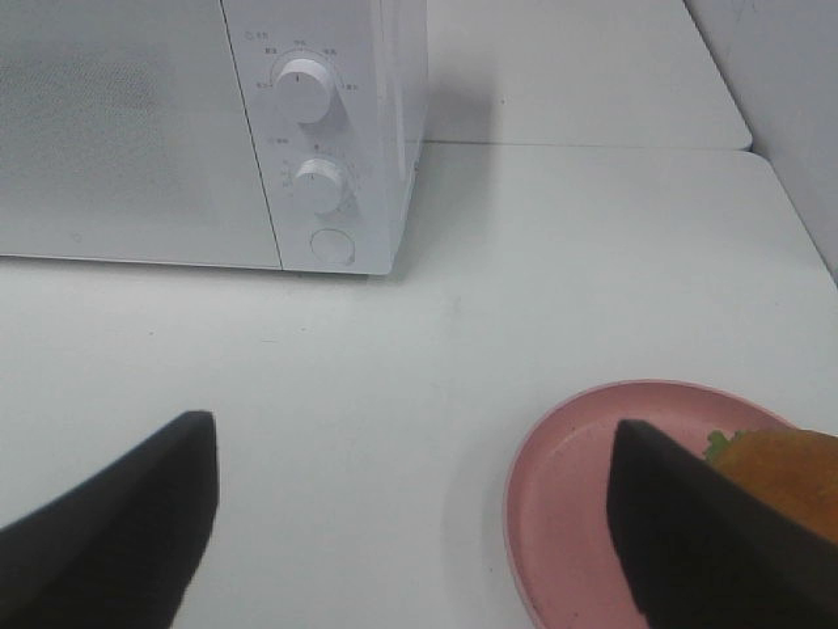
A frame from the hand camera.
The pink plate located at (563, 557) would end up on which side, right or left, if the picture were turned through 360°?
right

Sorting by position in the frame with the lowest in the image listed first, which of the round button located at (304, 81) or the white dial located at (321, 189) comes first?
the white dial

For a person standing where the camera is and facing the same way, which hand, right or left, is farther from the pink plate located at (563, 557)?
left

